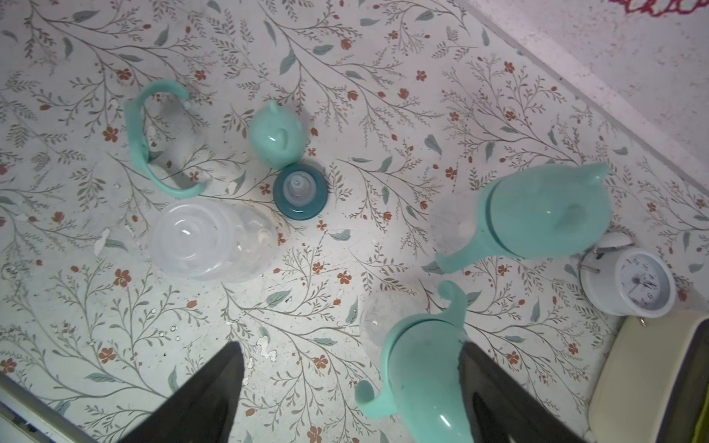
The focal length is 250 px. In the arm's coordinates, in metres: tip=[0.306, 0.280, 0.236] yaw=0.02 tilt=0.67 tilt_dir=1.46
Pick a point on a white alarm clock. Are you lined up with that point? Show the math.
White alarm clock: at (637, 283)
Where the gripper would land if lowered straight down: (334, 297)
Error right in the picture ~ 0.392 m
Error up in the picture ~ 0.018 m
Picture right, in the arm's axes = (cos(yaw), sin(yaw)) = (cos(0.02), sin(0.02)) = (1.000, 0.020)
Picture up, in the arm's axes = (-sin(yaw), cos(yaw)) = (-0.020, 1.000)
Move = error right * picture right + error up * picture up = 0.392 * (1.000, 0.020) + 0.018 * (-0.020, 1.000) = (0.392, 0.026) m
New position = tip + move = (0.306, 0.280) + (0.392, 0.026) = (0.698, 0.306) m
Distance to move = sqrt(0.392**2 + 0.026**2) = 0.393 m
Lined up (within 0.02 m)? 0.393 >= 0.02, so no
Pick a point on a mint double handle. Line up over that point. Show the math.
Mint double handle: at (136, 133)
Where the gripper would land if lowered straight down: (334, 297)
Error right in the picture ~ -0.207 m
Error up in the picture ~ 0.157 m
Picture right, in the arm's axes = (cos(yaw), sin(yaw)) = (cos(0.02), sin(0.02)) = (1.000, 0.020)
Picture up, in the arm's axes = (-sin(yaw), cos(yaw)) = (-0.020, 1.000)
Move = error right * picture right + error up * picture up = -0.207 * (1.000, 0.020) + 0.157 * (-0.020, 1.000) = (-0.210, 0.153) m
New position = tip + move = (0.306, 0.280) + (-0.210, 0.153) = (0.096, 0.433) m
Distance to move = sqrt((-0.210)**2 + 0.153**2) = 0.260 m
Lined up before the move (within 0.02 m)? 0.260 >= 0.02, so no
